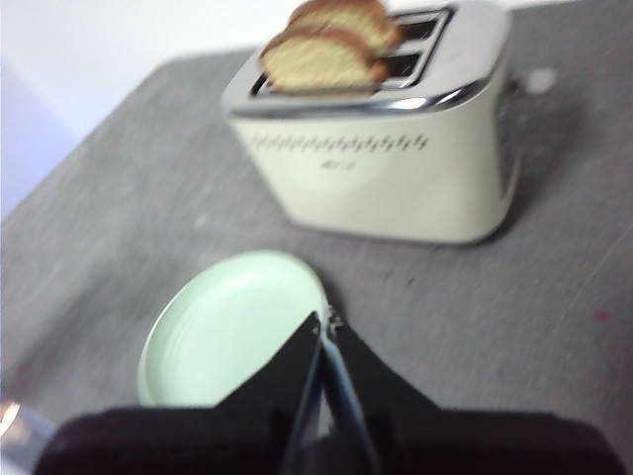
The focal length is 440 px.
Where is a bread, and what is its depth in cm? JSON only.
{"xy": [313, 56], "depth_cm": 35.2}
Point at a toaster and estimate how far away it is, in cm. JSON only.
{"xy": [403, 157], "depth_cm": 35.3}
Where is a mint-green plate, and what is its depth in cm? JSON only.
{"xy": [223, 327], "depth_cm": 47.0}
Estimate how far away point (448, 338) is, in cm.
38.3
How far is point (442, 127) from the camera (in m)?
0.319
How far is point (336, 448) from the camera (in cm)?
10.1
